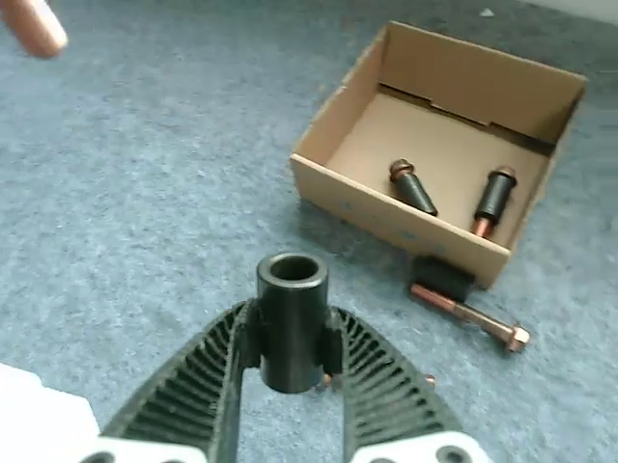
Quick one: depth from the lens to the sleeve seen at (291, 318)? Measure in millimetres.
About 106 millimetres
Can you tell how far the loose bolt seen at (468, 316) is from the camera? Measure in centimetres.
About 26.9 centimetres
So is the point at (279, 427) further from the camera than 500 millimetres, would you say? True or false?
False
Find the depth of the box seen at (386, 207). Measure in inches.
About 10.7 inches
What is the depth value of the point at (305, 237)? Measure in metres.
About 0.320 metres
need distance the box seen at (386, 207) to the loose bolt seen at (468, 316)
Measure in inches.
About 3.3 inches
